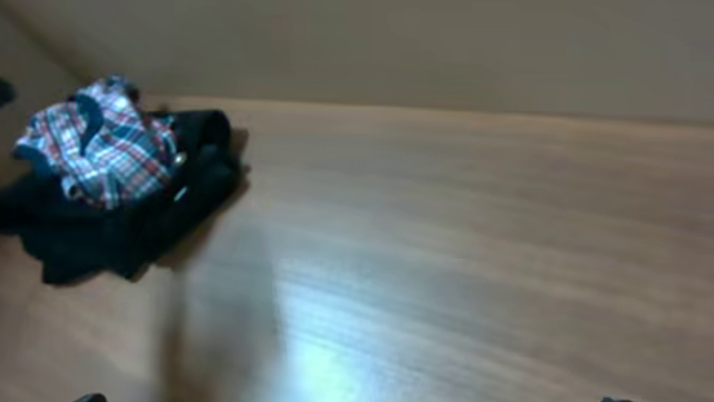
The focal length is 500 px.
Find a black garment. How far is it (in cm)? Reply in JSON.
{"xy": [85, 241], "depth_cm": 59.6}
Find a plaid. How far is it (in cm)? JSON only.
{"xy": [116, 170], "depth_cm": 53.7}
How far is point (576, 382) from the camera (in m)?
0.35
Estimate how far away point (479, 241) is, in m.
0.43
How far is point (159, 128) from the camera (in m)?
0.58
